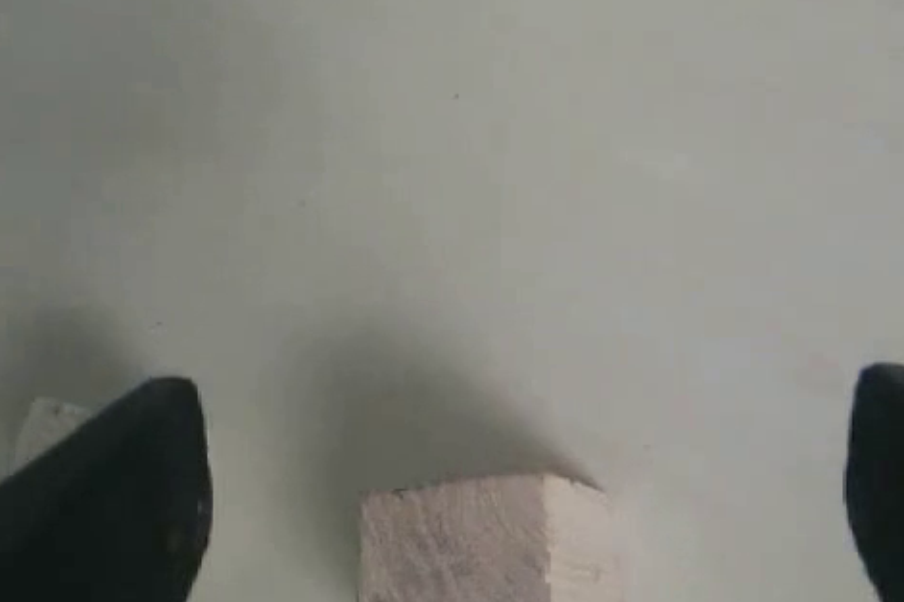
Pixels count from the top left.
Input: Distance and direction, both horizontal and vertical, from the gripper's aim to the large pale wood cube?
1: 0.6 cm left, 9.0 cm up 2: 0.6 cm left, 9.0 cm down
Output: 2: 0.6 cm left, 9.0 cm down
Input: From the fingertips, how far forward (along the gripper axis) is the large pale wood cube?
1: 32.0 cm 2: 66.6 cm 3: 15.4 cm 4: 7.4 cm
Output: 4: 7.4 cm
